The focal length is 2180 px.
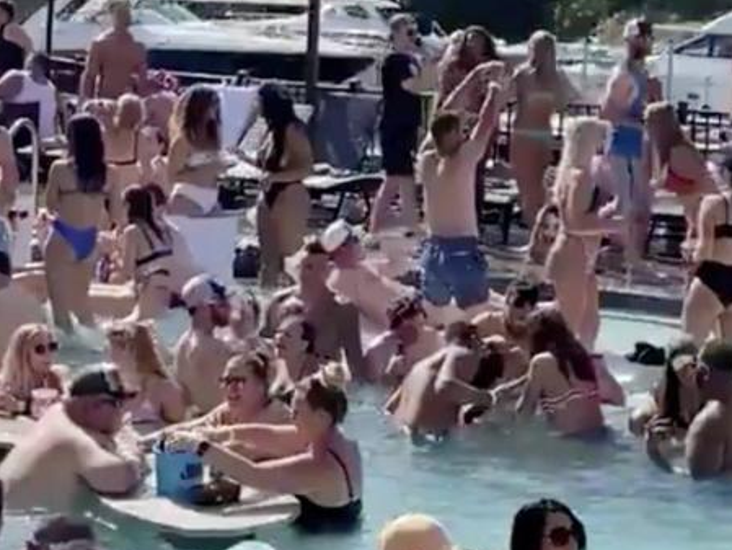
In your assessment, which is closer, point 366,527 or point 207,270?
point 366,527

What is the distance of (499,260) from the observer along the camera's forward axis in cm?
1533

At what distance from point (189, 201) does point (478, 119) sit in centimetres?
189

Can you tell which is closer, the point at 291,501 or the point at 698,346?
the point at 291,501

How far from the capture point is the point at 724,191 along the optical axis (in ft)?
39.3

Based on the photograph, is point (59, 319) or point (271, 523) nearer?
point (271, 523)

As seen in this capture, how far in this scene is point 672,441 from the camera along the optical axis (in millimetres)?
10495

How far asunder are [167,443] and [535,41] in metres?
6.03

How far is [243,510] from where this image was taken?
9271 millimetres

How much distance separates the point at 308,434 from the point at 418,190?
6.78m

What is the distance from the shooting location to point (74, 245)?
12.9m

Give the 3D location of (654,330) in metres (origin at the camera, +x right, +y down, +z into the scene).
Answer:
(1.87, 0.36, 14.09)

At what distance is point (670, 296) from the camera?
47.7 feet

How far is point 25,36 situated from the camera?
18595mm

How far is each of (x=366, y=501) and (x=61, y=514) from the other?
177cm

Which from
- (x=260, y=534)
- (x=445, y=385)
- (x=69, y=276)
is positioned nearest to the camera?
(x=260, y=534)

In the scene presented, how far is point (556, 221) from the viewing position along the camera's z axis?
12883 mm

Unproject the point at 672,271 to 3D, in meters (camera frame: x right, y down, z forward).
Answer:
(2.17, -0.02, 15.40)

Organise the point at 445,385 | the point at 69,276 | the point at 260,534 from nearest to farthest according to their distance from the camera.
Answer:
the point at 260,534
the point at 445,385
the point at 69,276

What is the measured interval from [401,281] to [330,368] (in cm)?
268

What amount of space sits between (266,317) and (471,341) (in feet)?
3.95

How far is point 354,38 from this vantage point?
106 ft

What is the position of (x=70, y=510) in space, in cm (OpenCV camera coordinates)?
(-123, 98, 914)
